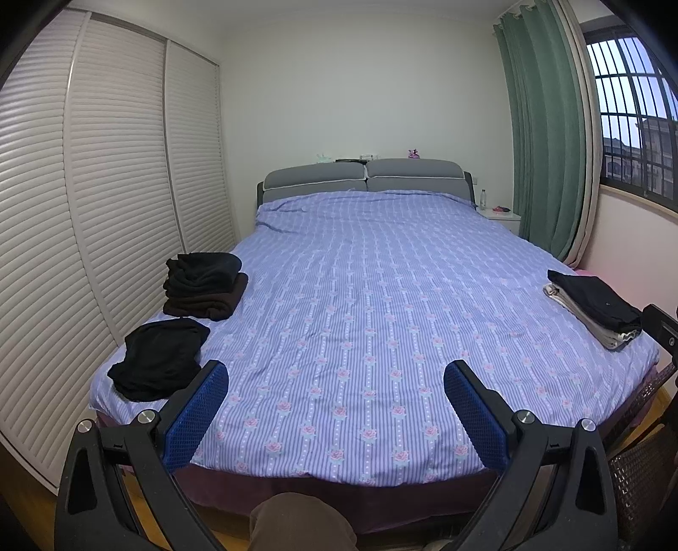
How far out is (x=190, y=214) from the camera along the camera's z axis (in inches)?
70.74

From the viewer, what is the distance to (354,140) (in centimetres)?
213.5

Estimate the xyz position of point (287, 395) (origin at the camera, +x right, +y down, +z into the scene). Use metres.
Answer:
(-0.090, 0.202, 0.455)

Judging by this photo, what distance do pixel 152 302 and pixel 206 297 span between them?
40.21 inches

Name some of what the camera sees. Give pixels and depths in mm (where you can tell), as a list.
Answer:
- woven chair [639, 479]
- white nightstand [500, 217]
- bed [360, 276]: 844 mm

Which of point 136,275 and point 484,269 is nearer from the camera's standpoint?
point 484,269

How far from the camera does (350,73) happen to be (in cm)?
183.7

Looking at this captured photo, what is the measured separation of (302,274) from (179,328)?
45.9 cm

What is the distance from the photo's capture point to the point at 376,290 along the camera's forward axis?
2.468 feet

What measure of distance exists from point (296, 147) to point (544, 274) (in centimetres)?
225.2

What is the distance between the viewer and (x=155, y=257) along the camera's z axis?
1400mm

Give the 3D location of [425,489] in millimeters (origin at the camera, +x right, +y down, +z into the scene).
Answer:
(151, 339, 320)

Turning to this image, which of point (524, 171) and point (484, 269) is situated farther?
point (524, 171)

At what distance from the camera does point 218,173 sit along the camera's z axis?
2.186m

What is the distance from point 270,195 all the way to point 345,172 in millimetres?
669

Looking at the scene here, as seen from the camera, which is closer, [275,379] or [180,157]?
[275,379]

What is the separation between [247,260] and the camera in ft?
3.564

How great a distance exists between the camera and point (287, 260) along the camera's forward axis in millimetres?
1028
